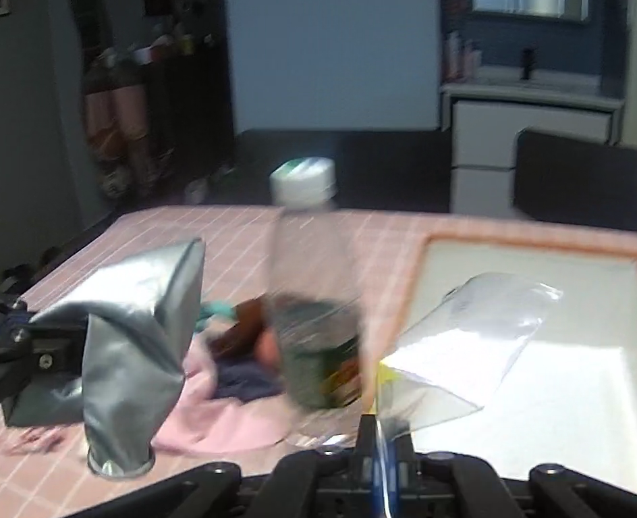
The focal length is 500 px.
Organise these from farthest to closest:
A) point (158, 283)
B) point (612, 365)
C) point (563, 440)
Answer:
point (612, 365) → point (563, 440) → point (158, 283)

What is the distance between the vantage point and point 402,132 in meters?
0.885

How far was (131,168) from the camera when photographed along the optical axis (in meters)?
3.057

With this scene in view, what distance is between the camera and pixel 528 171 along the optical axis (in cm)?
85.5

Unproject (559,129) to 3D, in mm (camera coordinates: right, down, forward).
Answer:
(1015, -583, 1960)

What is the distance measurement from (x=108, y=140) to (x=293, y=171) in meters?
2.993

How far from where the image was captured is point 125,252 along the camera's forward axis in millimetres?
822

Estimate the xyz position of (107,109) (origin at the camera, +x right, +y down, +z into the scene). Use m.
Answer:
(-1.383, -0.983, 2.996)

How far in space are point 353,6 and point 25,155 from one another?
1.876 meters

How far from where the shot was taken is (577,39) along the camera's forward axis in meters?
2.186

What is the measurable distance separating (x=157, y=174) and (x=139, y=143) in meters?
0.241

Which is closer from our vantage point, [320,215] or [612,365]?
[320,215]

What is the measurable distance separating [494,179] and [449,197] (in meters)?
1.400

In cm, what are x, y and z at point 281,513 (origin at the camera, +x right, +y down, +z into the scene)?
(-0.7, 3.9, 7.2)

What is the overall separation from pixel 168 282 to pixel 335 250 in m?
0.139

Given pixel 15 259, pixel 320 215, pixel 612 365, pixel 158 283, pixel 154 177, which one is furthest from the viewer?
pixel 154 177

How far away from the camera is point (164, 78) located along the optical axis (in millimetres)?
3059

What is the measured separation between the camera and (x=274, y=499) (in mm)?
77

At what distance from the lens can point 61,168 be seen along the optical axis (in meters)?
2.716

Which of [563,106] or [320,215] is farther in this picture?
[563,106]

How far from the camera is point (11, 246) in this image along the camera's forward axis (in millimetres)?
2399

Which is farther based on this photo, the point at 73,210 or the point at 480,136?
the point at 73,210

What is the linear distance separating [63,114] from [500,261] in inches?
115.43
